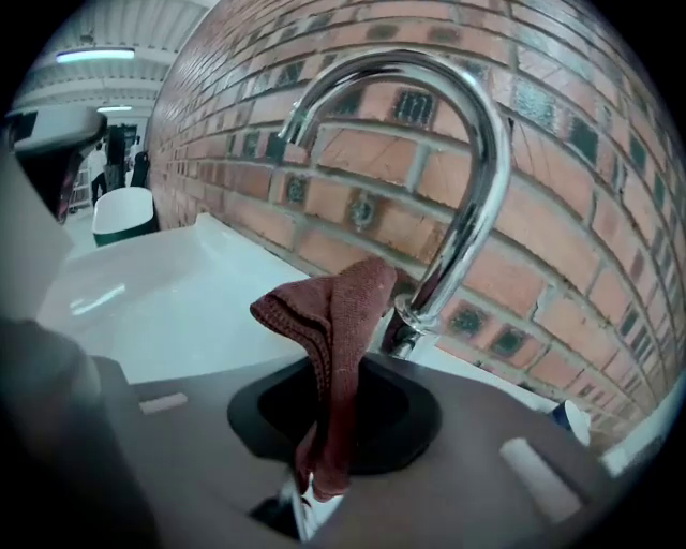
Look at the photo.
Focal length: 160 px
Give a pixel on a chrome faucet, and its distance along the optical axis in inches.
(x=476, y=172), 2.4 inches
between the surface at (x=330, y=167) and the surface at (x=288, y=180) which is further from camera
the surface at (x=288, y=180)
